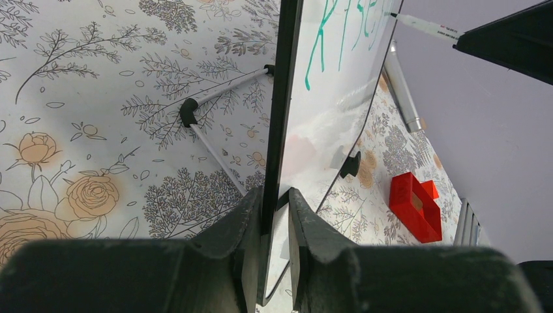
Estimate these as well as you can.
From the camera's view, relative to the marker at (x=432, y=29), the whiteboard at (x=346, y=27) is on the left.
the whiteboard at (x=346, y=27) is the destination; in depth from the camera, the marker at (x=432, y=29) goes closer
